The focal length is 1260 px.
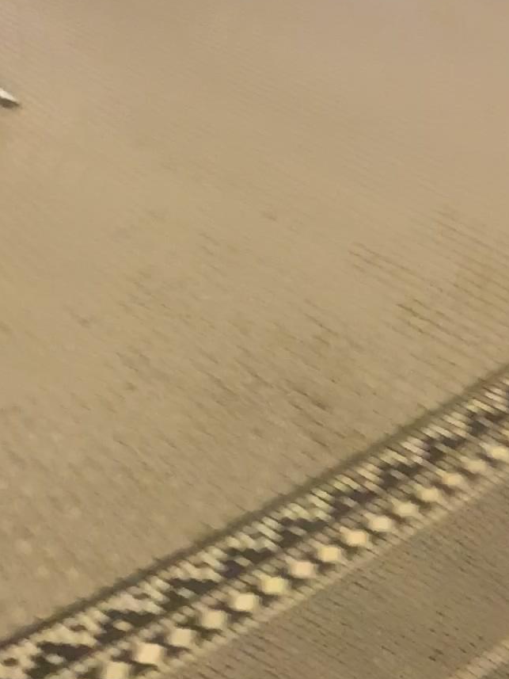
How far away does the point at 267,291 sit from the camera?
9.70 ft

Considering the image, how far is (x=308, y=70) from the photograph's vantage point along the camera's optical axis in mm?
4230

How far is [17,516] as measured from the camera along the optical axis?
2.29 meters

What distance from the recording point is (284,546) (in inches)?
86.1

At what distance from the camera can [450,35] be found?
4458 millimetres

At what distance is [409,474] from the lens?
7.69ft

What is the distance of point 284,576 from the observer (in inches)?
83.6

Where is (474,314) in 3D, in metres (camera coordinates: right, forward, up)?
(0.49, 2.81, 0.06)

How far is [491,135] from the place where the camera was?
3.66 meters

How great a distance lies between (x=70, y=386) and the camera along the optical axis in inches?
105

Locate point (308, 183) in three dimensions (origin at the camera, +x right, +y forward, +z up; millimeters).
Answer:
(147, 3452, 427)

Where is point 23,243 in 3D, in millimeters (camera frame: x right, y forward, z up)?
(-601, 3241, 250)
